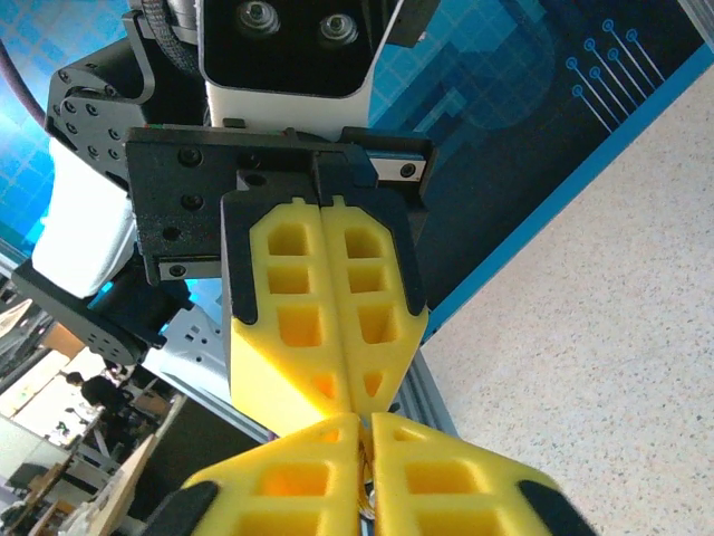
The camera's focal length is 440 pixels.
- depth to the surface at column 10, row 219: 70cm.
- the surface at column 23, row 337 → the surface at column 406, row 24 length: 440cm.
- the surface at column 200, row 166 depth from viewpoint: 13cm.
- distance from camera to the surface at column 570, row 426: 42cm.
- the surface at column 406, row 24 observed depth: 11cm.
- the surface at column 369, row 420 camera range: 9cm.
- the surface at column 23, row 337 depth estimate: 350cm.
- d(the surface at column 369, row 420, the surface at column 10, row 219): 83cm.
